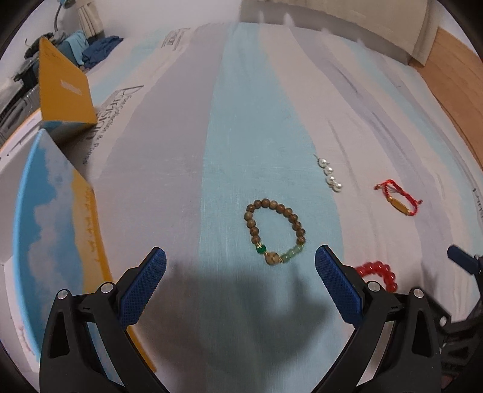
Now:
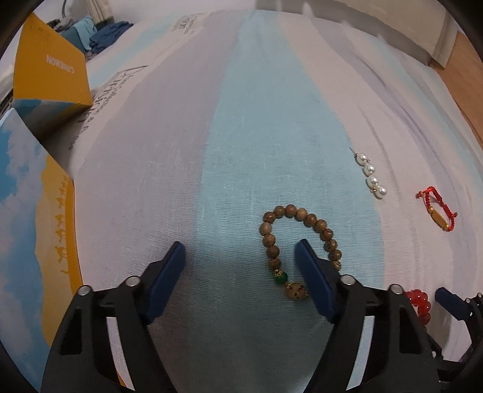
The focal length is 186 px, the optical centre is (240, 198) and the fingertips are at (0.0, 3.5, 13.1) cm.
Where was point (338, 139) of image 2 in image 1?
[304, 147]
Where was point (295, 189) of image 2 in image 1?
[268, 187]
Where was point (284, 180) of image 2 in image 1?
[260, 181]
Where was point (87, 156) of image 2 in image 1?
[104, 169]
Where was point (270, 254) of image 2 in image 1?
[252, 233]
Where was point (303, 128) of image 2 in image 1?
[276, 140]
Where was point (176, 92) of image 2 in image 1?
[174, 114]
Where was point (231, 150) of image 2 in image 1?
[221, 162]
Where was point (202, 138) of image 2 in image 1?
[200, 154]
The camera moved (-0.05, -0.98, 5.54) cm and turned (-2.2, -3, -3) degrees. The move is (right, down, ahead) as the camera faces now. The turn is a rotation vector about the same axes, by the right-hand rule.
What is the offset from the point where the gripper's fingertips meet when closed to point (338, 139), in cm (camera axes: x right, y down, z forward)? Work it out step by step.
Match in image 1: (304, 147)
Lens distortion: too large to triangulate
Depth ≈ 16.5 cm
Right of the camera ≈ 10.1 cm
Down from the camera ≈ -6.1 cm
Offset = (right, down, depth) − fingertips = (10.1, -6.1, 16.5) − (0.0, 3.5, 13.1) = (10.1, -9.6, 3.4) cm
Between the fingers? no
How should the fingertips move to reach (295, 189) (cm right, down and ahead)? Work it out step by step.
Match in image 1: (268, 187)
Lens distortion: small
Corrected for the turn = (268, 187) rotated by (2.2, 3, 3) degrees = (279, 181)
Parallax in x = 279 − 295 = -16 px
Pixels from centre = 279 − 240 = 39 px
Depth = (focal length × move right − pixels from centre × move ahead) / parallax = (186 × (-0.05) − 39 × 5.54) / (-16) = (-9.3 − 216.06) / (-16) = -225.36 / (-16) = 14.1 cm
Right of the camera = (x − centre x) × depth / focal length = (295 − 240) × 14.1 / 186 = 4.2 cm
Down from the camera = (y − centre y) × depth / focal length = (189 − 198) × 14.1 / 186 = -0.7 cm
Offset = (right, down, depth) − fingertips = (4.2, -0.7, 14.1) − (0.0, 3.5, 13.1) = (4.2, -4.2, 1.0) cm
Between the fingers? no
